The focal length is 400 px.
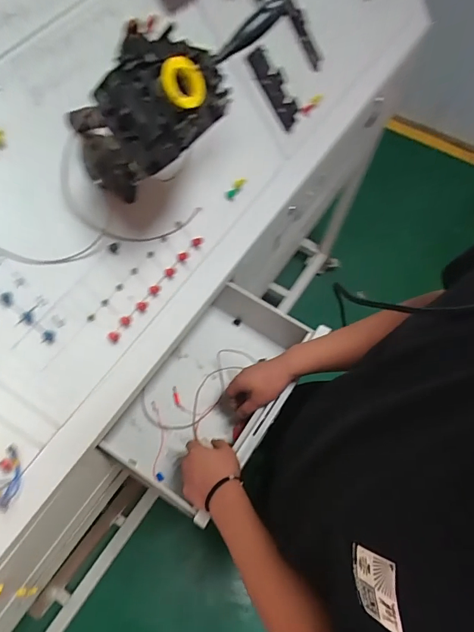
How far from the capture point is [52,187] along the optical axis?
55.7 centimetres

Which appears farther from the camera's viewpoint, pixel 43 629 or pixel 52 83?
pixel 43 629

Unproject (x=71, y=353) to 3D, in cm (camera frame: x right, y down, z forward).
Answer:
(-23.7, 5.9, 54.5)

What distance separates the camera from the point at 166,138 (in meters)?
0.440

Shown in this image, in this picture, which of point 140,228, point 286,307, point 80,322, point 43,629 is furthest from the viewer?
point 286,307

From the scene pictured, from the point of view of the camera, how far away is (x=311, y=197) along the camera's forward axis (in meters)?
0.990

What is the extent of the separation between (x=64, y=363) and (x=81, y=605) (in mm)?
1076

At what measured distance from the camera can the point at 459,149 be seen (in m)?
2.263

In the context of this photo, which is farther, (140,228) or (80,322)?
(140,228)

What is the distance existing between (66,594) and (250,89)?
1.441m

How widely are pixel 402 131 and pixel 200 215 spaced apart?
5.425ft

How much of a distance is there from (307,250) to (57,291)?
1.545m

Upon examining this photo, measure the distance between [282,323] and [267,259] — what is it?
0.254 m

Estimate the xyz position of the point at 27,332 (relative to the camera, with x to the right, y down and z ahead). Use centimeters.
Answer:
(-27.9, 2.6, 50.9)

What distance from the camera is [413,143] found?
6.918ft

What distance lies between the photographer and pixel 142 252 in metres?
0.626

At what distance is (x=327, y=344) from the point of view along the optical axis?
0.602 metres

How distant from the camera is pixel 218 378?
2.592 feet

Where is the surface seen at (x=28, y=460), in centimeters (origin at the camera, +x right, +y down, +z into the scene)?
(-27.9, 19.6, 48.5)

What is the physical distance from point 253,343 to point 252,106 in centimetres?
43.3

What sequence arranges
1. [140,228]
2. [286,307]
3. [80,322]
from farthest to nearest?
1. [286,307]
2. [140,228]
3. [80,322]

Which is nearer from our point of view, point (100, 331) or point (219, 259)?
point (100, 331)

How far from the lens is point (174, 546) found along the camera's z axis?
49.36 inches
